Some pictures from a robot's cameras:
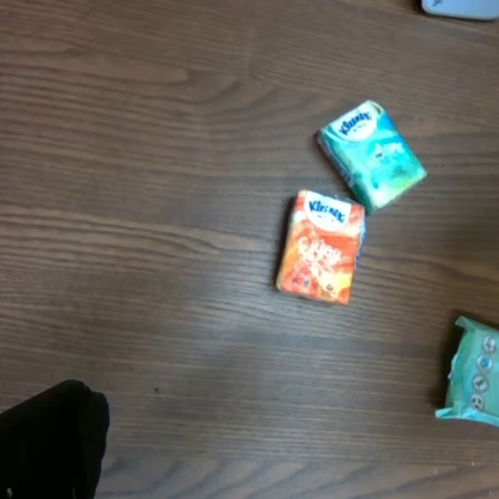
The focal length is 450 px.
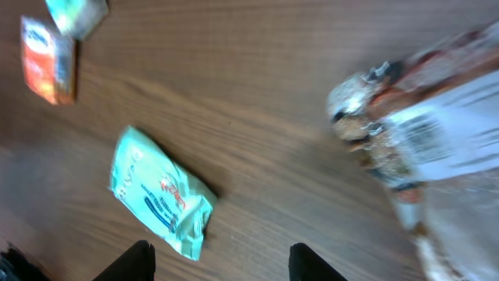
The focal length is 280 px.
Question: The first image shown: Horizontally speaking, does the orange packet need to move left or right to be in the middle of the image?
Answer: left

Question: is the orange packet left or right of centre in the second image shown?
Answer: left

